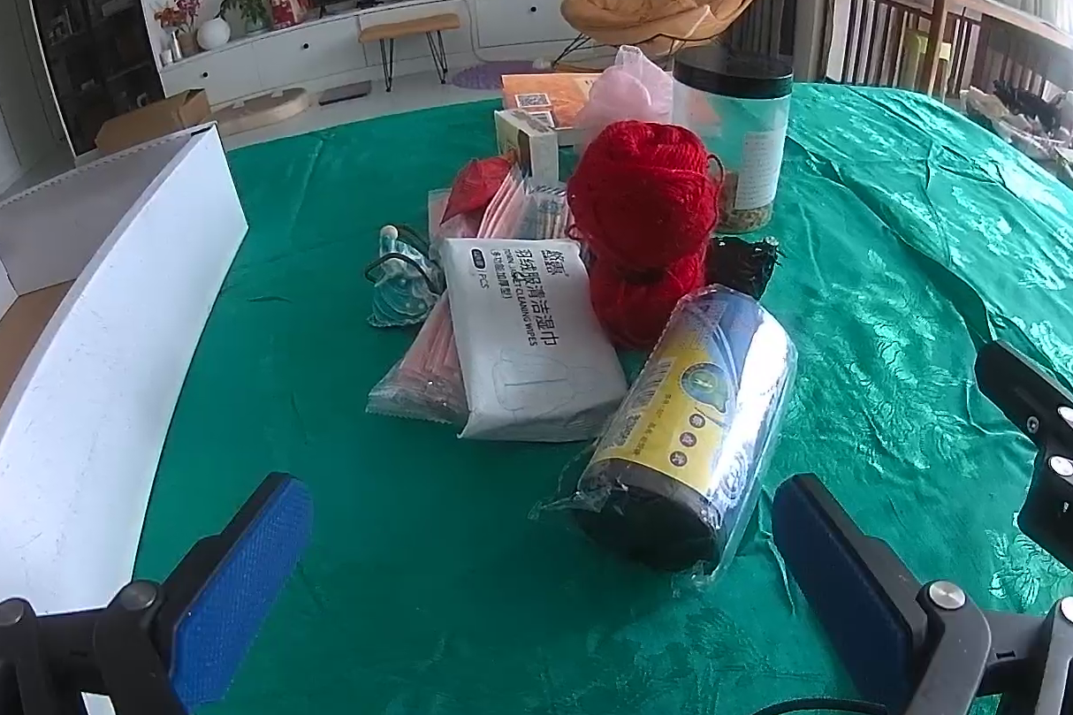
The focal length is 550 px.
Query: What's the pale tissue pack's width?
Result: 0.070 m
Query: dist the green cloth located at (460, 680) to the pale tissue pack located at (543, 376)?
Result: 0.132 m
